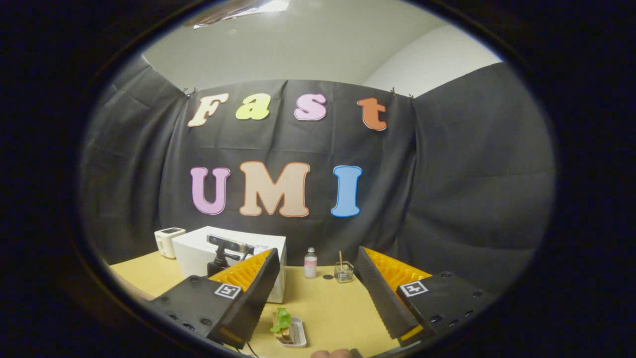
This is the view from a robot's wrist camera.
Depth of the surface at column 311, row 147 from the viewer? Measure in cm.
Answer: 83.2
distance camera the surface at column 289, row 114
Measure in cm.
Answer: 83.7
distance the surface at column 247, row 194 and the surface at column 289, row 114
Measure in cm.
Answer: 56.4
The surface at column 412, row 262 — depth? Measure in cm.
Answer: 72.2
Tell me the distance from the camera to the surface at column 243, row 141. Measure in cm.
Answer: 78.1
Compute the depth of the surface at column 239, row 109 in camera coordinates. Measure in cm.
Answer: 79.1
